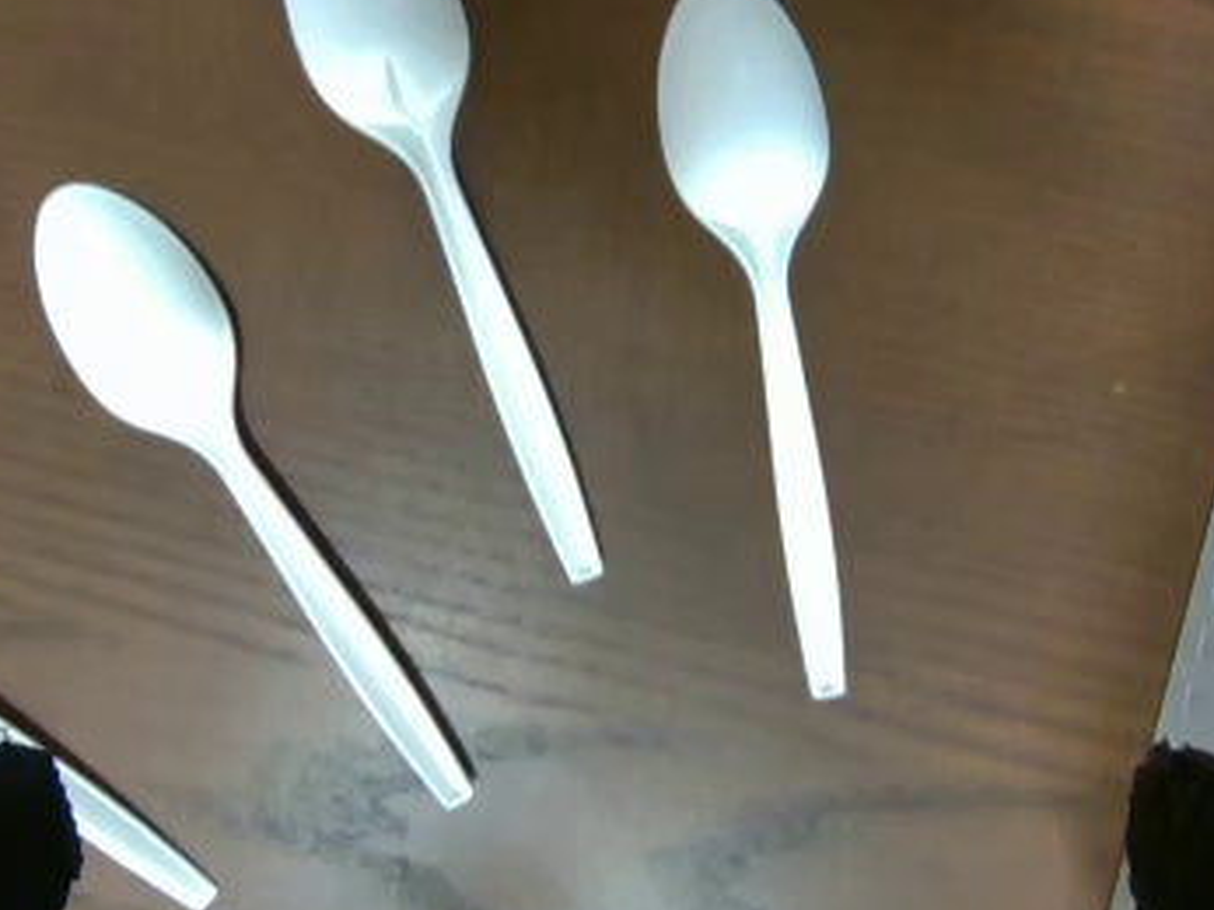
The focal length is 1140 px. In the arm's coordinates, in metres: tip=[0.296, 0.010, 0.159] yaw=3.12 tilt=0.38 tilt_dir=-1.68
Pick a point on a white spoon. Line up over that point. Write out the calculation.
White spoon: pixel (736, 78)
Spot straight below the gripper: (555, 493)
Gap right in the image: about 0.039 m
Gap up in the image: about 0.094 m
Image right, in the arm's axes = (cos(yaw), sin(yaw)) = (cos(3.12), sin(3.12)) = (-1.000, 0.022)
Image up, in the arm's axes = (-sin(yaw), cos(yaw)) = (-0.022, -1.000)
Move = gap right * image right + gap up * image up = 0.039 * (-1.000, 0.022) + 0.094 * (-0.022, -1.000) = (-0.041, -0.093) m
Target = tip + move = (0.296, 0.010) + (-0.041, -0.093) = (0.255, -0.083) m
Length of the move = sqrt((-0.041)^2 + (-0.093)^2) = 0.102 m
Lined up before moving (within 0.02 m)? 0.102 >= 0.02, so no
